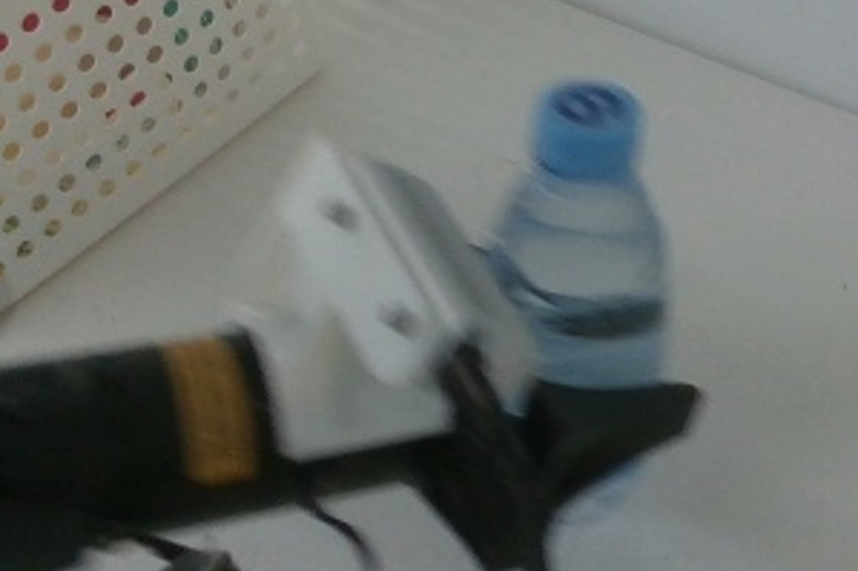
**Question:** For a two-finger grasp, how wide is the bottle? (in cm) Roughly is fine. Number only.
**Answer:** 5

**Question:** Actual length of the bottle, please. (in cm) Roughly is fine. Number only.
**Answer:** 9

